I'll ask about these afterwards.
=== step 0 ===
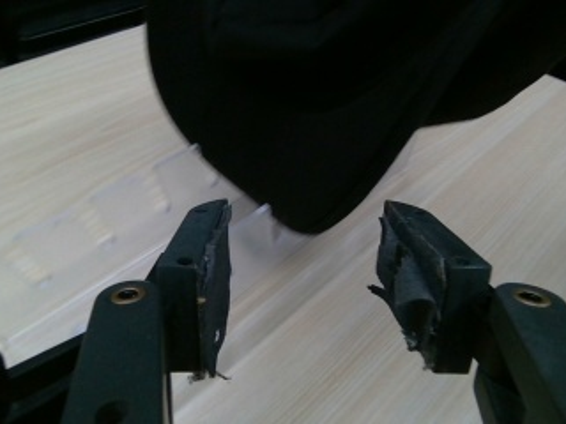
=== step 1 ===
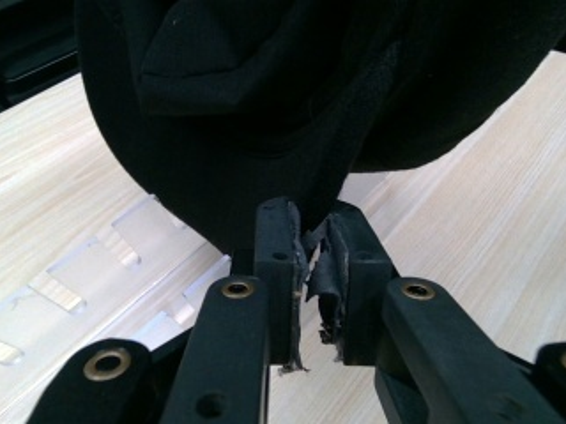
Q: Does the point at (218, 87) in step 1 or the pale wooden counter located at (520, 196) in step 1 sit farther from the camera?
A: The pale wooden counter located at (520, 196) in step 1
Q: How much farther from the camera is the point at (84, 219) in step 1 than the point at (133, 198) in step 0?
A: 7.7 centimetres
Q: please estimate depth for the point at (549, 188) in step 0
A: 32.0 centimetres
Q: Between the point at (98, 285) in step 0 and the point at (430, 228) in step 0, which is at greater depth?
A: The point at (98, 285) in step 0
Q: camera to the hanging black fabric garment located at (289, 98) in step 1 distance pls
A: 13.8 centimetres
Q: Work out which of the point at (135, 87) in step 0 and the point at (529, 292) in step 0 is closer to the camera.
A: The point at (529, 292) in step 0
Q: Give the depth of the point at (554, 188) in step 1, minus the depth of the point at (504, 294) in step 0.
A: 22.0 centimetres
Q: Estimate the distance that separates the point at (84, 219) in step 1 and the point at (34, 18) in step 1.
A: 102.0 centimetres
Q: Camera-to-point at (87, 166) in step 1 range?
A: 34.4 centimetres
